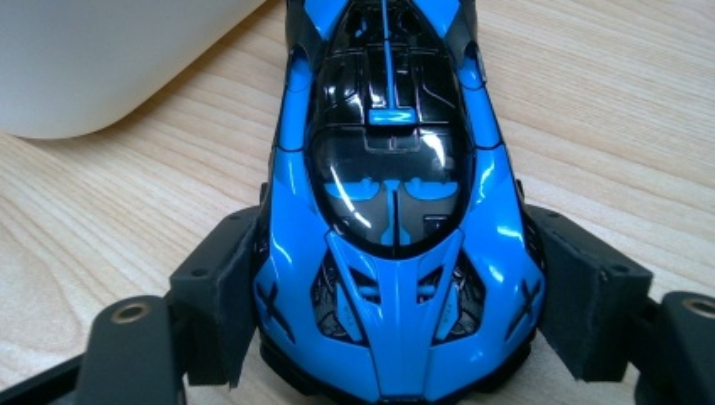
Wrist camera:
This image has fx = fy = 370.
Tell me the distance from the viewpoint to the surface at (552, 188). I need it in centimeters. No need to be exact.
12cm

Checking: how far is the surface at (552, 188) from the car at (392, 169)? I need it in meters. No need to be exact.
0.07m

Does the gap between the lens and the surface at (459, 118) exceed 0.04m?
yes

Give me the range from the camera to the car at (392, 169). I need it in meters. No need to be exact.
0.08m

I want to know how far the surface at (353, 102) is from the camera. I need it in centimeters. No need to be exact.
8cm

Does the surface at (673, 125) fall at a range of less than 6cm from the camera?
no

